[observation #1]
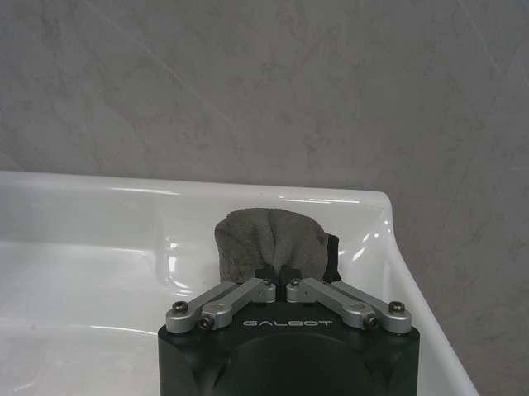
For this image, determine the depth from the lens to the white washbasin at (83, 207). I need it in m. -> 0.292
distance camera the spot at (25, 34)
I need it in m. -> 0.235
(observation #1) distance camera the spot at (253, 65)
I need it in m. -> 0.247
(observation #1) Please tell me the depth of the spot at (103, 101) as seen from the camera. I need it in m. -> 0.263
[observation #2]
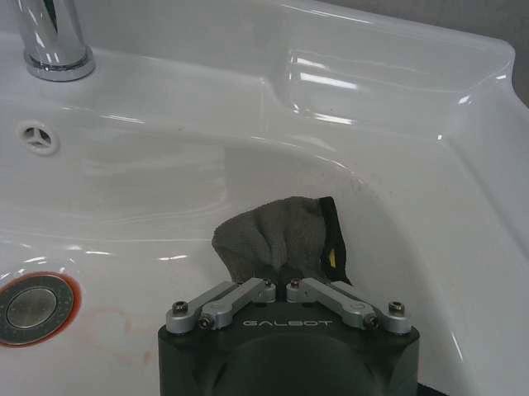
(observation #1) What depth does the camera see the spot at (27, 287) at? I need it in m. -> 0.273
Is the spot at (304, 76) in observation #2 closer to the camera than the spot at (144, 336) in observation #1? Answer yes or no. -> no
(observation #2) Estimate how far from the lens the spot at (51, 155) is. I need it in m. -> 0.250
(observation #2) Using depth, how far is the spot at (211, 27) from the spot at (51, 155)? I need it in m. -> 0.166
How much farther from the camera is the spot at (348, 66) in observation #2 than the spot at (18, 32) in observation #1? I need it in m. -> 0.058
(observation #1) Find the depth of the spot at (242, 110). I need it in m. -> 0.267
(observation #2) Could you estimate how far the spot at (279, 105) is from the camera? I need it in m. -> 0.280
